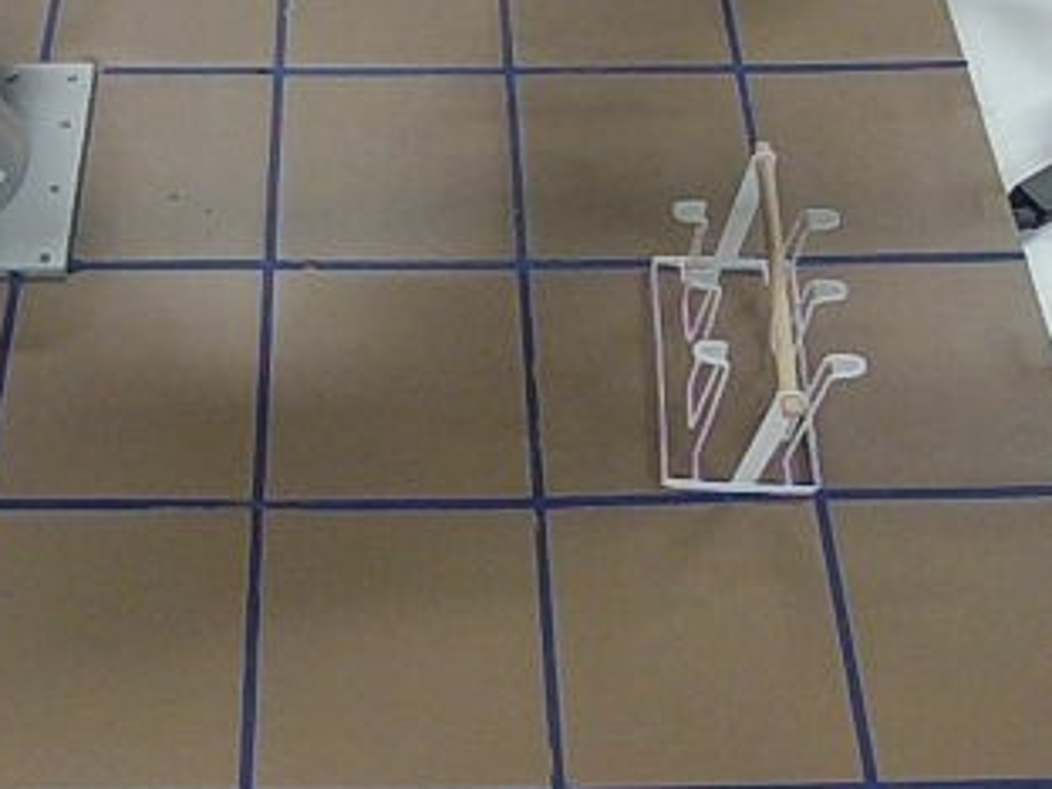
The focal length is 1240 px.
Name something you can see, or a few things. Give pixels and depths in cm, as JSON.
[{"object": "white dish rack", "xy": [746, 389], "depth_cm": 110.7}]
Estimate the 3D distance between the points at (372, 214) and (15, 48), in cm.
43.3
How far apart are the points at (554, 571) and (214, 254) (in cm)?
43.5
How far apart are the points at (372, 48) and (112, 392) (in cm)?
46.3
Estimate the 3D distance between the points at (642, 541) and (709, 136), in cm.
43.8
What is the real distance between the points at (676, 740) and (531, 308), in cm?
39.7
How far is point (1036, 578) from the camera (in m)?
1.025
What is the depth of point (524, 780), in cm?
95.0
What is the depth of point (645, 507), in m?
1.058
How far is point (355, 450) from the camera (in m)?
1.087
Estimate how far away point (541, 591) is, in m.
1.024
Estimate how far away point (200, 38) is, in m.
1.319
